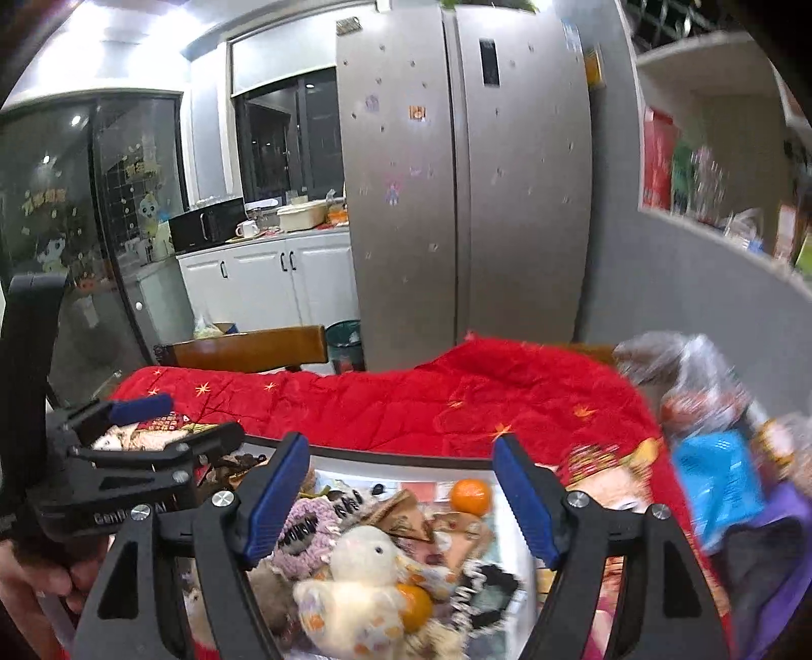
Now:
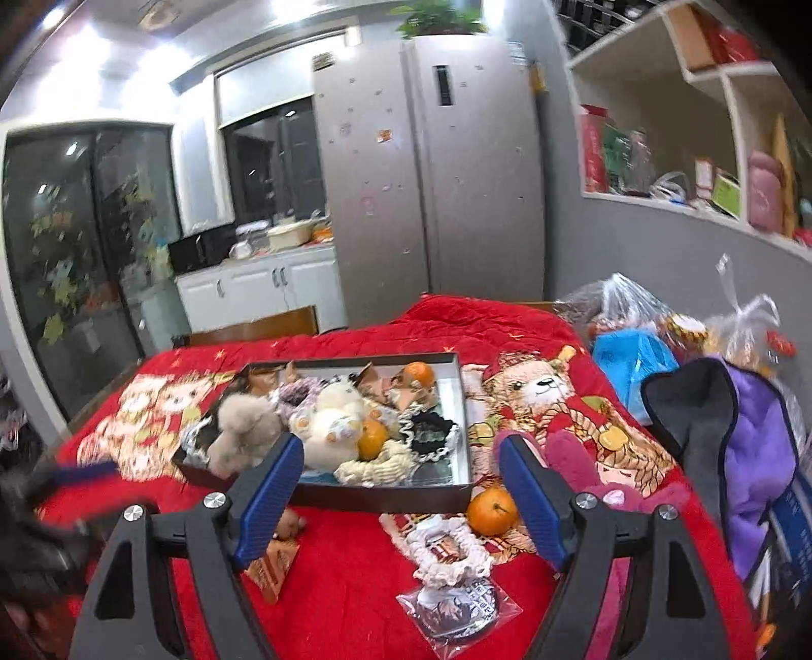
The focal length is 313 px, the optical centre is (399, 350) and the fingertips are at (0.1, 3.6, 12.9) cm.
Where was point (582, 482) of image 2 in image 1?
out of view
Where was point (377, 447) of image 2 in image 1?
[418, 622]
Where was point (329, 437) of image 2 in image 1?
[358, 649]
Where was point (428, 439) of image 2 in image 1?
[484, 606]
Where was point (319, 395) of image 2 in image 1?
[337, 547]
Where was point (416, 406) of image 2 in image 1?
[477, 572]
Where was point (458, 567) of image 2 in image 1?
out of view
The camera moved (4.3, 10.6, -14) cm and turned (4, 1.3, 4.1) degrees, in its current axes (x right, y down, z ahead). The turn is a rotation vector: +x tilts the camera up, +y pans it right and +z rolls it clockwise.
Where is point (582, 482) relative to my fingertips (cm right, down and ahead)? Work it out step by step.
Match in image 1: out of view, so can't triangulate
Depth by eye: about 19.5 cm
Right of the camera: about 14.1 cm
Down from the camera: about 10.2 cm
Offset = (right, down, depth) - fingertips = (14.1, 10.2, 19.5) - (0.1, 3.6, 12.9) = (14.0, 6.6, 6.6) cm
Between the fingers? no
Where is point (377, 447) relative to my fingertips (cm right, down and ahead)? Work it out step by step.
Match in image 1: (418, 622)
Lens distortion: too large to triangulate
Depth by eye: about 27.6 cm
Right of the camera: about -2.0 cm
Down from the camera: about 8.9 cm
Offset = (right, down, depth) - fingertips = (-2.0, 8.9, 27.6) - (0.1, 3.6, 12.9) = (-2.1, 5.3, 14.7) cm
Between the fingers? no
